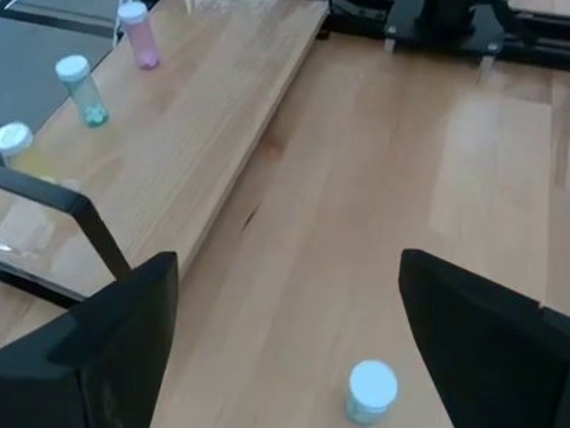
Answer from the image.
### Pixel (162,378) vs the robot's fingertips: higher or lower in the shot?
lower

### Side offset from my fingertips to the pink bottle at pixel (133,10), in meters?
0.129 meters left

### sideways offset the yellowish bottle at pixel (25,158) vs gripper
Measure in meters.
0.188 meters left

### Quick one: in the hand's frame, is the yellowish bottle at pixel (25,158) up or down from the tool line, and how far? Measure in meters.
0.036 meters down

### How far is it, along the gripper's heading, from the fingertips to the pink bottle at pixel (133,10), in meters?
0.356 meters

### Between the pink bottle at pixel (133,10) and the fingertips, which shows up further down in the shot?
the fingertips

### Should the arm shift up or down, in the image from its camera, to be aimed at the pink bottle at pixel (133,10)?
up

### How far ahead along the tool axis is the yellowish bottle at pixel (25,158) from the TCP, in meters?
0.229 meters

